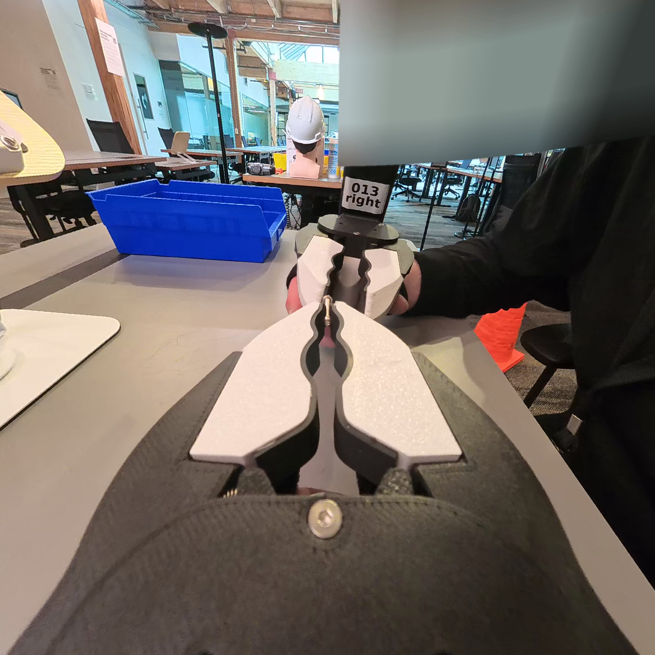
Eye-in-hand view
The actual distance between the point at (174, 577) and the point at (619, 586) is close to 24.0 cm.
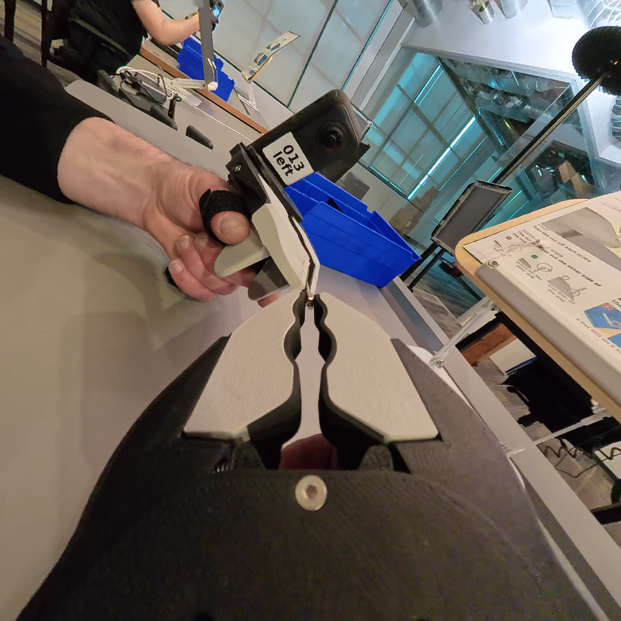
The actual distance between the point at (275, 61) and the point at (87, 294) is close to 535.6 cm.
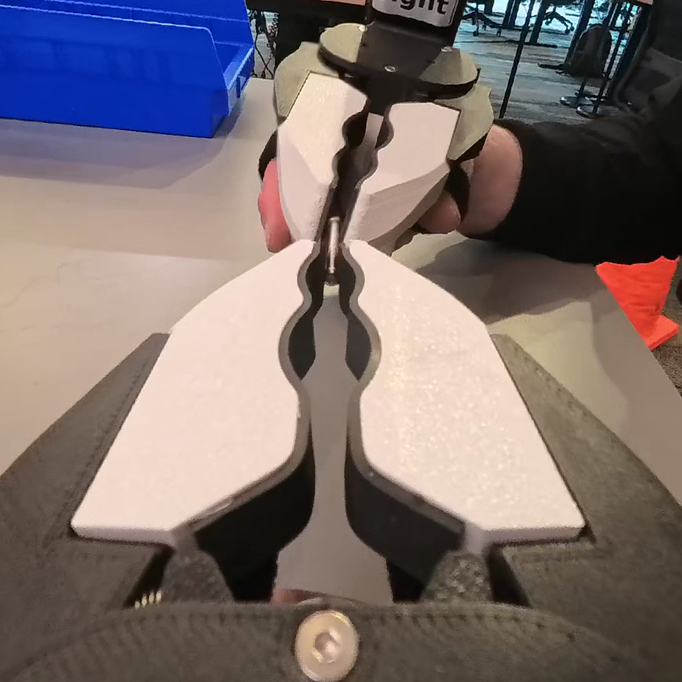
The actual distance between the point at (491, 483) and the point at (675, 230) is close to 41.1 cm.
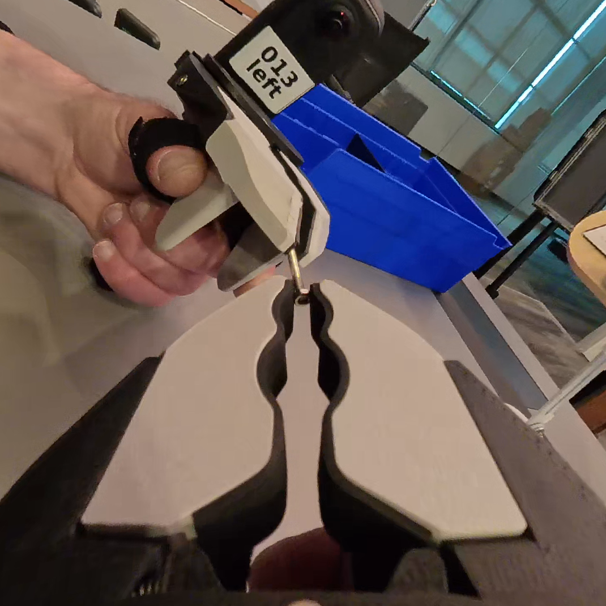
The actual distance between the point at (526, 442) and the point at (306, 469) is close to 20.2 cm.
